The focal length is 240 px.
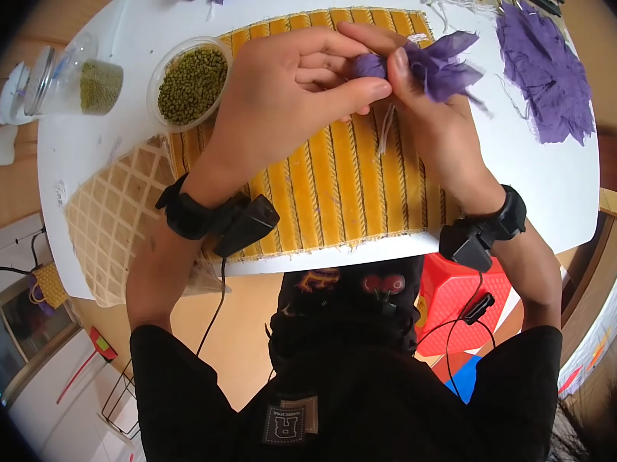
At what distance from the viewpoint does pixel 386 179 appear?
0.701ft

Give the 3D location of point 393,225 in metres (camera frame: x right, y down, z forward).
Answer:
(0.085, -0.005, 0.224)

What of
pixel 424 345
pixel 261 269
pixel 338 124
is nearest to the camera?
pixel 338 124

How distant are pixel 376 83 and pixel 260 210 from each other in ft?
0.41

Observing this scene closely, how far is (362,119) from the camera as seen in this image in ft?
0.66

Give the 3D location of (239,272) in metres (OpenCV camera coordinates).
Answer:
(-0.079, 0.048, 0.259)

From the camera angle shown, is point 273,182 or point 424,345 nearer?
point 273,182

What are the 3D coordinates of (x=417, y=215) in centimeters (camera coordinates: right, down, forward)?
(10.9, -1.6, 21.9)

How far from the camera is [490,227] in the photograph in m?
0.16

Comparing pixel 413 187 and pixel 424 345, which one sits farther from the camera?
pixel 424 345

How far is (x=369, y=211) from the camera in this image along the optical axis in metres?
0.22

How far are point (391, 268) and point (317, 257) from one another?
206 mm

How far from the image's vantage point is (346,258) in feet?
0.79

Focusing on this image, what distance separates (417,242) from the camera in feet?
0.75

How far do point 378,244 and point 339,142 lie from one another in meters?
0.11

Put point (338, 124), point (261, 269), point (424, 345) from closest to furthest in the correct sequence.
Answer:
point (338, 124) < point (261, 269) < point (424, 345)

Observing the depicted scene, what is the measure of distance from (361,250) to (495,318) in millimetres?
659

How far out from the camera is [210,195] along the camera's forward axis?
0.15 metres

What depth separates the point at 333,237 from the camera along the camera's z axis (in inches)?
9.17

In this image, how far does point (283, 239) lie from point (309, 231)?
2.8 cm

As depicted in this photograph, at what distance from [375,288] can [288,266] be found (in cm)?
23.4

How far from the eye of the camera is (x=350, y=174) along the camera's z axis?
0.22 metres
